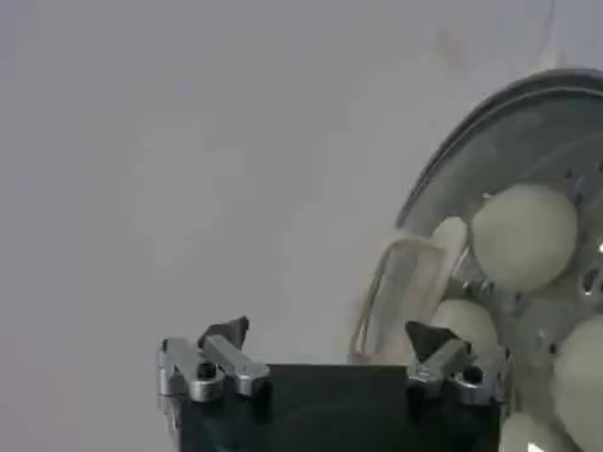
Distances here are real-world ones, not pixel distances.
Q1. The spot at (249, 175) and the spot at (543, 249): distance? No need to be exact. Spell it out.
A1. Three hundred sixty-five millimetres

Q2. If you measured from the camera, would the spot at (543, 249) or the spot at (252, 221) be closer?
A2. The spot at (543, 249)

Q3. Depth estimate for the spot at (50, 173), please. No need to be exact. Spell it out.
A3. Five hundred nine millimetres

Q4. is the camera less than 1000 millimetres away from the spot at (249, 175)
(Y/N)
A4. Y

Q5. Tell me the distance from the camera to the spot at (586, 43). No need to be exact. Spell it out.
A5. Five hundred thirteen millimetres

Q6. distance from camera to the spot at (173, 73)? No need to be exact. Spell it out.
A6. Five hundred nineteen millimetres

